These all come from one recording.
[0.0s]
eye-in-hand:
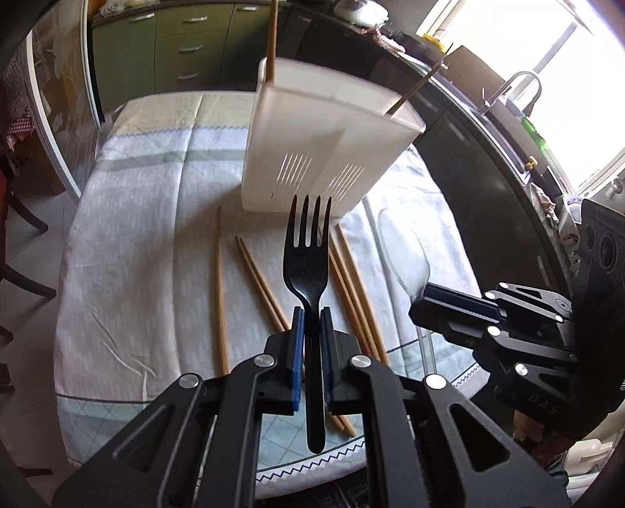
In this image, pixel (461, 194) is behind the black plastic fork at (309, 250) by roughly 66.9 centimetres.
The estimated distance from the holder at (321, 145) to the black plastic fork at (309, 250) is 10.4 centimetres.
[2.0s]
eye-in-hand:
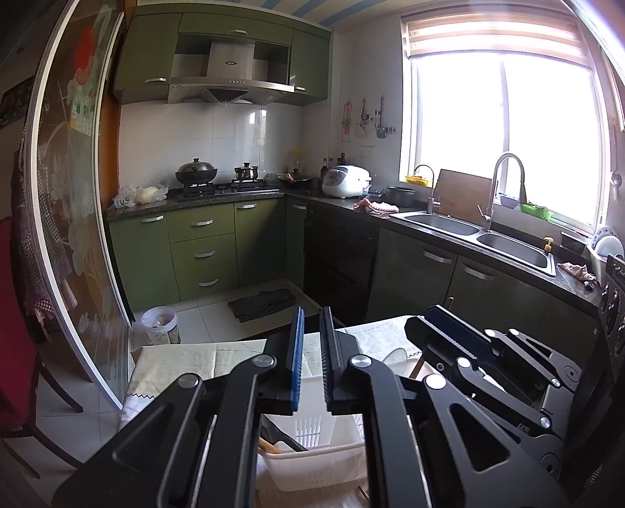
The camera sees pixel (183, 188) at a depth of 172.0 centimetres.
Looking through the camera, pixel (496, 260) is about 65.3 centimetres away.
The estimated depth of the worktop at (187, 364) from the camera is 34.6 centimetres.
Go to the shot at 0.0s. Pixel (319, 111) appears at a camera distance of 15.1 centimetres.
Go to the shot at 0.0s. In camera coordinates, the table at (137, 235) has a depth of 21.4 centimetres.
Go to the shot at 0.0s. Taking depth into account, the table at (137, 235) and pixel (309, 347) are 22.5 centimetres apart.
